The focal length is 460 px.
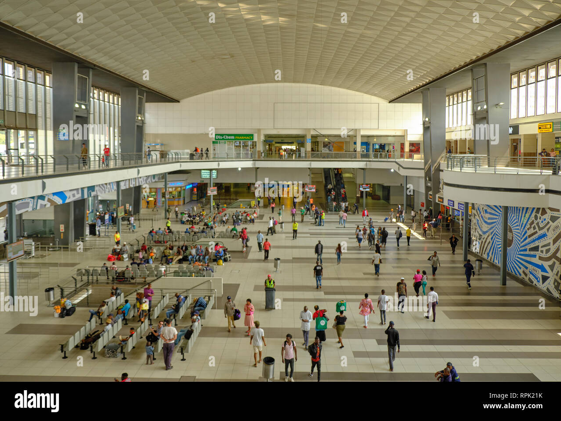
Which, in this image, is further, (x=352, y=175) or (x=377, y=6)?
(x=352, y=175)

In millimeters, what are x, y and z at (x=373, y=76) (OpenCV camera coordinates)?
(7897, -11396, 39472)

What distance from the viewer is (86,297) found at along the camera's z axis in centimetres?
1581

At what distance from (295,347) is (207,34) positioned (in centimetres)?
2380

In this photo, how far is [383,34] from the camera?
89.1 feet

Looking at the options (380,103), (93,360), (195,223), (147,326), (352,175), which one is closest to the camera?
(93,360)

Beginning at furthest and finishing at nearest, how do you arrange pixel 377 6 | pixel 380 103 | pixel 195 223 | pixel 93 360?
1. pixel 380 103
2. pixel 195 223
3. pixel 377 6
4. pixel 93 360

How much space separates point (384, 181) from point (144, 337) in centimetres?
3669

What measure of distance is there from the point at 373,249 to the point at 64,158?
654 inches

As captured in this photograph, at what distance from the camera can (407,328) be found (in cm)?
1332

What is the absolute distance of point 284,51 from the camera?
3522 centimetres

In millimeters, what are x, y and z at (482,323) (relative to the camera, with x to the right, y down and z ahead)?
(5989, 3327, 13744)

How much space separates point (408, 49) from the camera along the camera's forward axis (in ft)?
95.3

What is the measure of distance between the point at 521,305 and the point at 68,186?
57.7ft

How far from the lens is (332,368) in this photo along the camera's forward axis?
10661 millimetres

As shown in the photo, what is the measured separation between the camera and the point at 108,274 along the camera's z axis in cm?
1766

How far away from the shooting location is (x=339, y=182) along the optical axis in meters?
47.7

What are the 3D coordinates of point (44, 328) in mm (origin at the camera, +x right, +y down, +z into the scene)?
(-6856, 3434, 13447)

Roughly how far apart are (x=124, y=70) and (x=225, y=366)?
25.6 metres

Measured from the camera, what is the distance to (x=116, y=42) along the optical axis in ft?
83.1

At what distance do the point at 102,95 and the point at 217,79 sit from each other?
10.3 m

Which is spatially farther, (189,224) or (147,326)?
(189,224)
